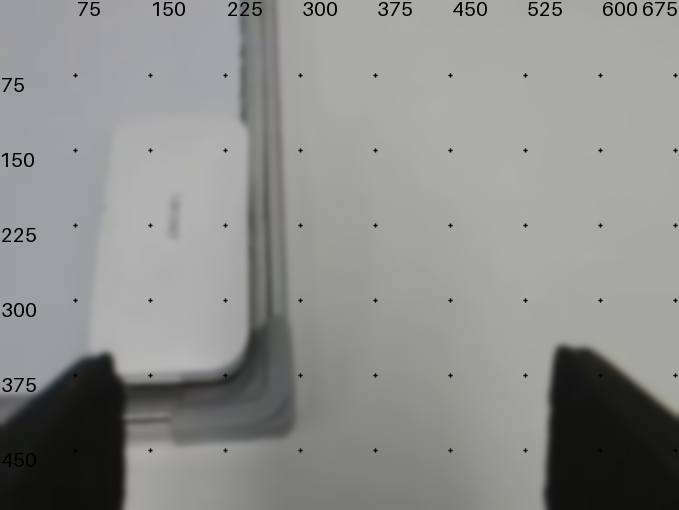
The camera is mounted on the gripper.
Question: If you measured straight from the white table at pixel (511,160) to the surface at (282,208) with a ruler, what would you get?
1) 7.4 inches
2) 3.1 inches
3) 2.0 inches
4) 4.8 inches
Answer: 4

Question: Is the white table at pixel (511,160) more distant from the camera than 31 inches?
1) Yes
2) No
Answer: 2

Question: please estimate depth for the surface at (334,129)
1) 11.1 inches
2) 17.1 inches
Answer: 2

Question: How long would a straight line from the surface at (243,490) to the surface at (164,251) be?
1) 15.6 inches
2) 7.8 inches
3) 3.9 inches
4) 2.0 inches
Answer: 3

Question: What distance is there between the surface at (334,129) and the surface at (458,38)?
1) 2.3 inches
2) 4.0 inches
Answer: 2

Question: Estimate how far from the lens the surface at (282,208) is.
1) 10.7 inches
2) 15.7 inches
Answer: 2

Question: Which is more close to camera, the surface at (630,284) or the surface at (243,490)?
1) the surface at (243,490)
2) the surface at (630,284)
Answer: 1

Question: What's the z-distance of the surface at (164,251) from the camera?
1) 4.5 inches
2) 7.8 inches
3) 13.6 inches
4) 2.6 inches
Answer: 3

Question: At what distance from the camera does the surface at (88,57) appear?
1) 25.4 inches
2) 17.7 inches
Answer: 2

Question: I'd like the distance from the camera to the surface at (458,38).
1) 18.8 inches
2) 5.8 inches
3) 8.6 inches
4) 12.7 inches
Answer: 1

